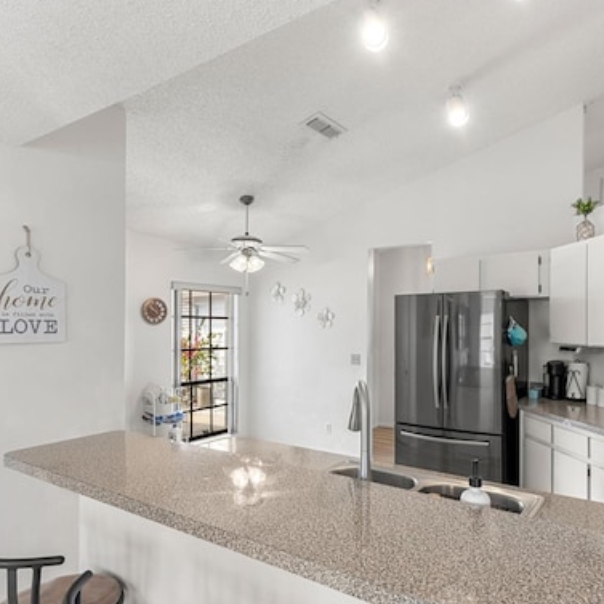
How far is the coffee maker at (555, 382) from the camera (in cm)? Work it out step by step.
Endpoints: (555, 360), (555, 400)
Physical span ≈ 31.8 cm
Span in pixels = 400 - 360 = 40 px
Focal length ≈ 480 px
Distance from the camera = focal length · physical span / span in pixels = 480 · 31.8 / 40 = 381.6 cm
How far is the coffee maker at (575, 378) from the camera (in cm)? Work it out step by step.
Endpoints: (578, 361), (575, 400)
Physical span ≈ 30.6 cm
Span in pixels = √((578 - 575)² + (400 - 361)²) = 39 px
Distance from the camera = focal length · physical span / span in pixels = 480 · 30.6 / 39 = 376.6 cm
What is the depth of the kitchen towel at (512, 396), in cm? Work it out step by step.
Endpoints: (508, 374), (514, 418)
Physical span ≈ 33.2 cm
Span in pixels = √((514 - 508)² + (418 - 374)²) = 44 px
Distance from the camera = focal length · physical span / span in pixels = 480 · 33.2 / 44 = 362.2 cm
